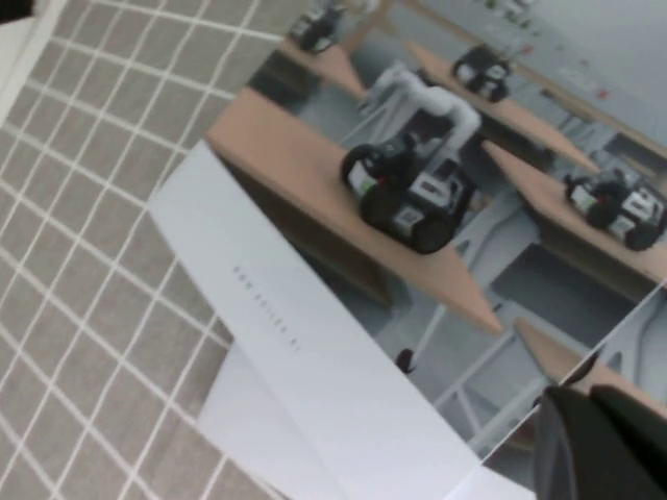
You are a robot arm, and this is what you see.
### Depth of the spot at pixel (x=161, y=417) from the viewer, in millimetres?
321

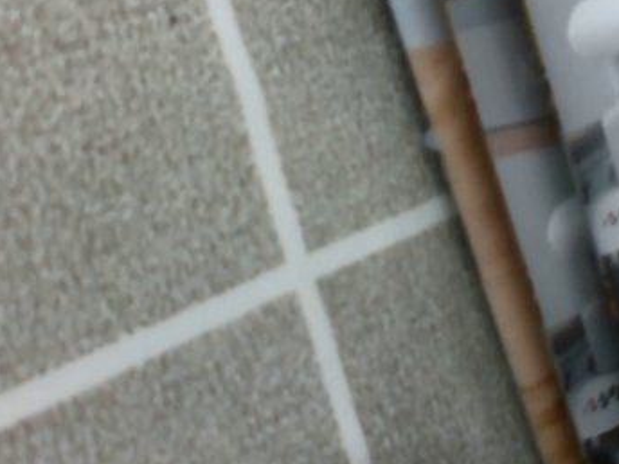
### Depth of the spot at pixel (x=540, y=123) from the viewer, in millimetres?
128

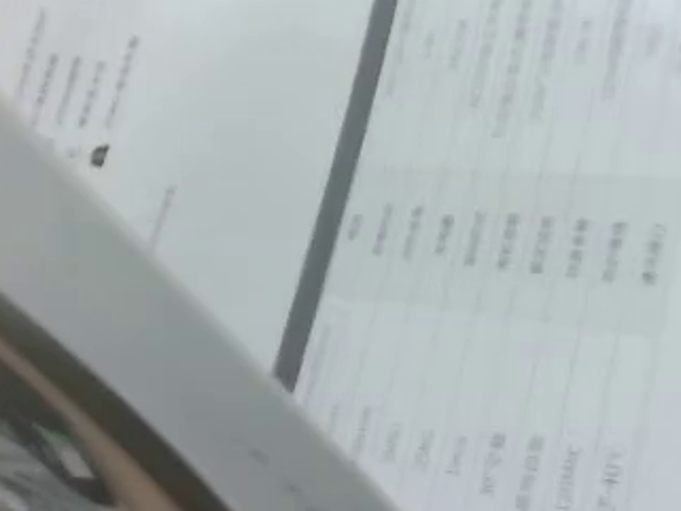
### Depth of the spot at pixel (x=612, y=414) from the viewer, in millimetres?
241

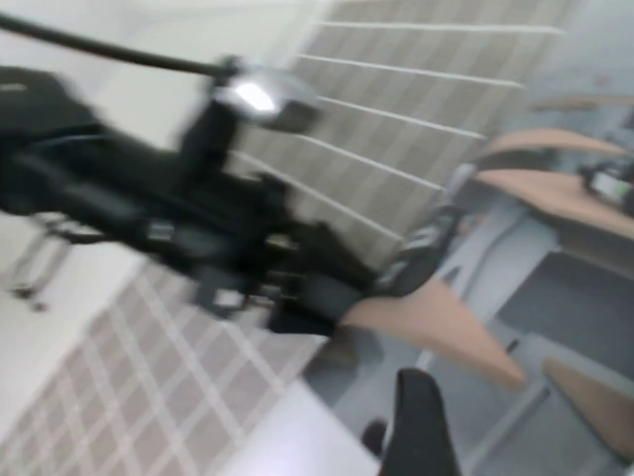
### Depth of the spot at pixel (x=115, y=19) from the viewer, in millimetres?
1118

